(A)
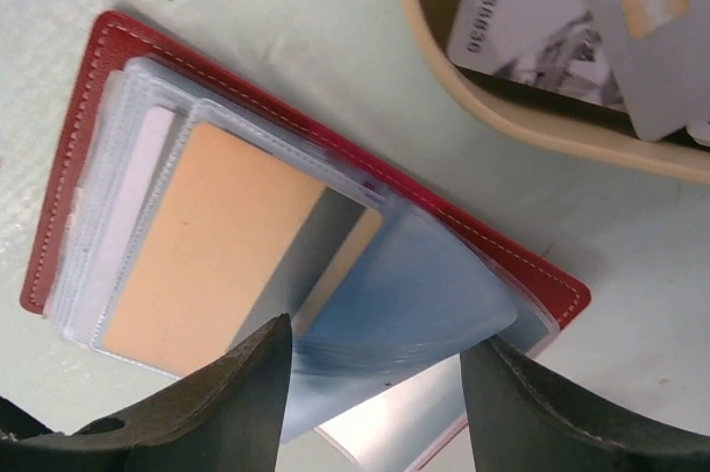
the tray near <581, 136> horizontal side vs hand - right
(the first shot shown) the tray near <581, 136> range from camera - 0.101 meters
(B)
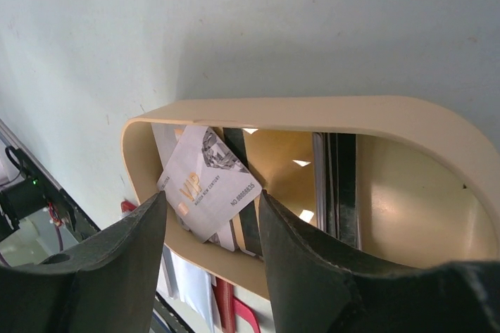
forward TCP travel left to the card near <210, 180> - 0.022 meters
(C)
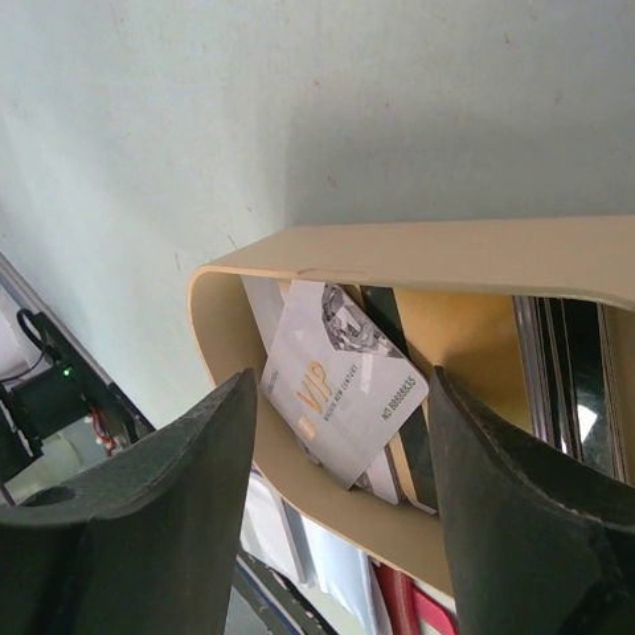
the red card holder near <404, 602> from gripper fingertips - 0.178 meters
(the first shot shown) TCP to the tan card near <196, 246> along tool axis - 0.012 meters
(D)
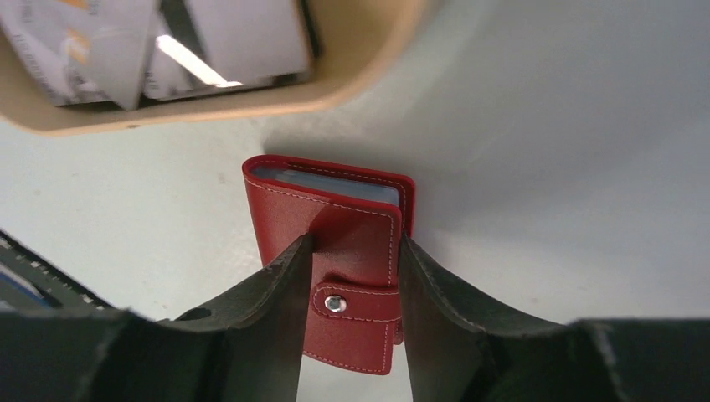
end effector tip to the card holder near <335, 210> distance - 0.018 meters
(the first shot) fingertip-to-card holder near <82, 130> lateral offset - left by 0.078 meters
